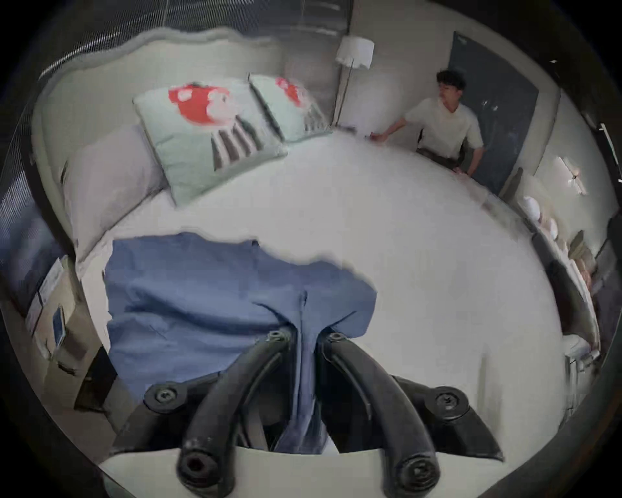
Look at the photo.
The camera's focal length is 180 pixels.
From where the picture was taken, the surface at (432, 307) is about 27.0 centimeters away.
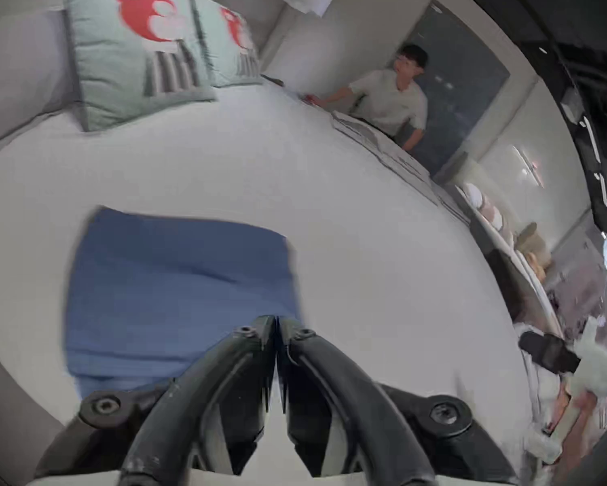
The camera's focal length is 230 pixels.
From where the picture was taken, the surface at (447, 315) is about 43.1 centimeters away.
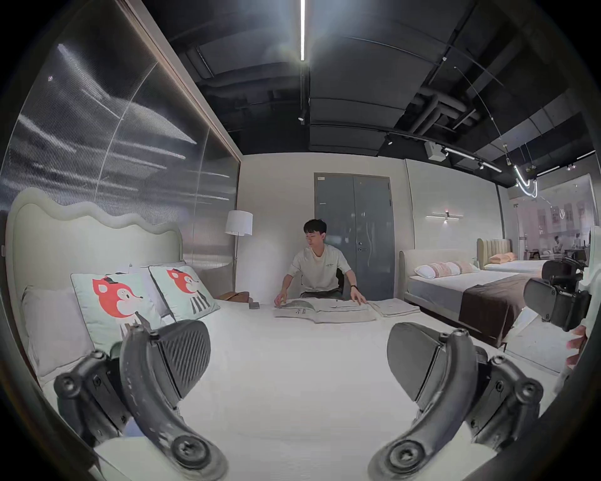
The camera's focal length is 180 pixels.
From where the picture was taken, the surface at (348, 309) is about 113.1 centimeters away.
